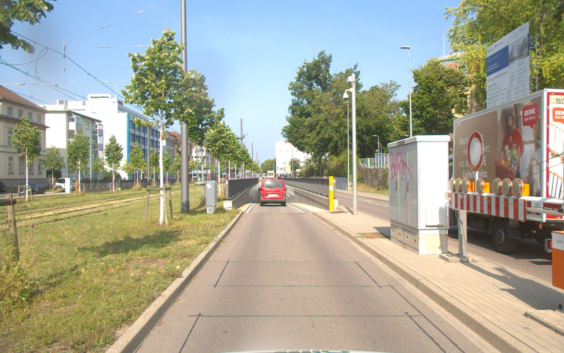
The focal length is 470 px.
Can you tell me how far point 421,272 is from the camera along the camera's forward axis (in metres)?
7.26

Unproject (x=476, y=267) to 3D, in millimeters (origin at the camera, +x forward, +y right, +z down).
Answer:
(7751, 3104, 1454)

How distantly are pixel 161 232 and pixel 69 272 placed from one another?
5.78 m

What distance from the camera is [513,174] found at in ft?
30.9

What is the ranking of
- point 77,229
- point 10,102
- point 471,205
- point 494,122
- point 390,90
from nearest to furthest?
1. point 471,205
2. point 494,122
3. point 77,229
4. point 10,102
5. point 390,90

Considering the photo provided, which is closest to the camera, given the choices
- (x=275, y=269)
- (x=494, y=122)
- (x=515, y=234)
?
(x=275, y=269)

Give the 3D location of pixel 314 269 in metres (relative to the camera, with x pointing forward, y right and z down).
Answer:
(8.32, 0.49, 1.59)

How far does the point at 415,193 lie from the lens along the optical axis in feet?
30.1

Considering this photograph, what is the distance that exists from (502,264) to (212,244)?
5.85m

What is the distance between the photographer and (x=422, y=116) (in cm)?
6397

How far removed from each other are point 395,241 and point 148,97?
9.47 m

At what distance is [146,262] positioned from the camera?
8.42 metres

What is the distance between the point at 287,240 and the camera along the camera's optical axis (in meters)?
12.2

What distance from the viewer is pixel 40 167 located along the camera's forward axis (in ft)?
253

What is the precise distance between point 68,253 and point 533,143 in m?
9.00

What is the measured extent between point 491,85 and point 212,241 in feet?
77.9

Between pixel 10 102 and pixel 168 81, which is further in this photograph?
pixel 10 102

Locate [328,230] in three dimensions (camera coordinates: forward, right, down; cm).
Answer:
(1501, 133, 171)

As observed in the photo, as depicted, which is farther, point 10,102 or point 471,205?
point 10,102

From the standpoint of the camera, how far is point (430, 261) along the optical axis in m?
8.36

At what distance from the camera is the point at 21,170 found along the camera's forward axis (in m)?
71.2

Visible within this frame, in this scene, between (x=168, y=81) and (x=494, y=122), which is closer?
(x=494, y=122)

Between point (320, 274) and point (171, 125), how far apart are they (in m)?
9.36
